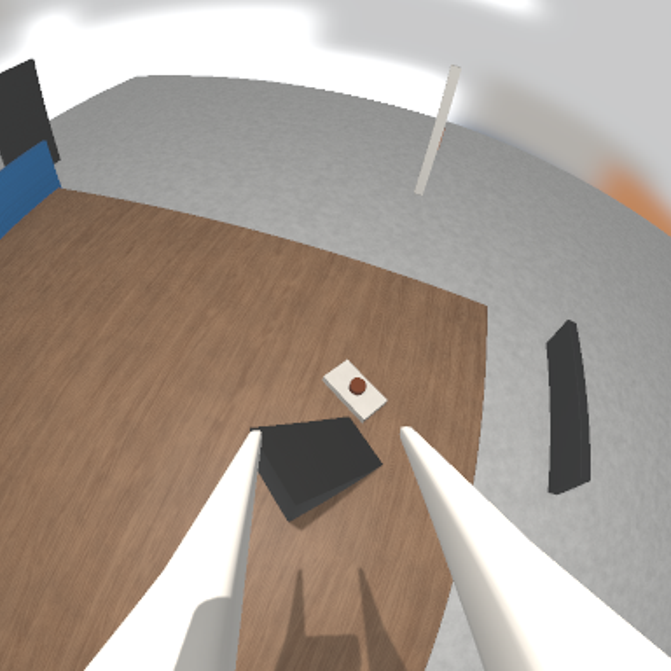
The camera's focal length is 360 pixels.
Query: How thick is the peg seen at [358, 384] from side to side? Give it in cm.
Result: 2.5 cm
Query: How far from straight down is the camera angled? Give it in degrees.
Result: 37 degrees
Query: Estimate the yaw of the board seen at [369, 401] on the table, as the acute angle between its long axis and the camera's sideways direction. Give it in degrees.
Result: 48 degrees
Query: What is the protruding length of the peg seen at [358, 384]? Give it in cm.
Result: 1.0 cm
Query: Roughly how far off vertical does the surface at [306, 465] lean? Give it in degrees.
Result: 45 degrees
